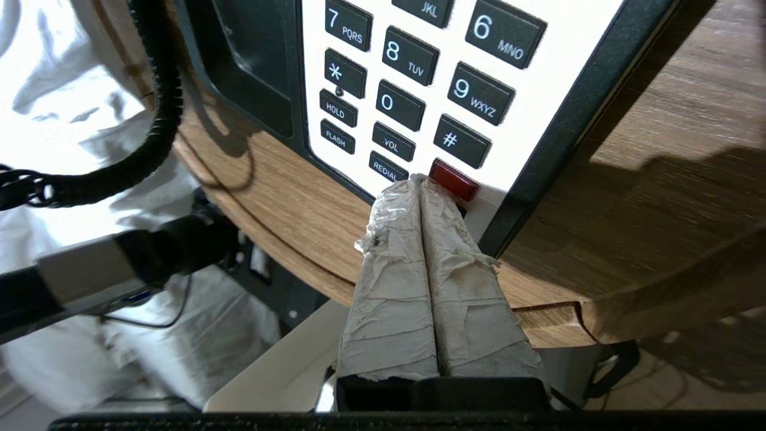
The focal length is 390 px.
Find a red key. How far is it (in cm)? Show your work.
Position in the image: (453, 180)
Edges: (431, 167), (474, 195)
Size in the image = √((474 - 431)² + (195 - 167)²) = 51 px
True size ≈ 1.5 cm
Depth = focal length × true size / size in the image = 390 × 1.5 / 51 = 11.5 cm
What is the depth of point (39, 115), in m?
0.49
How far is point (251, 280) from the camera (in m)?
0.64
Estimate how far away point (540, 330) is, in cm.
16.0
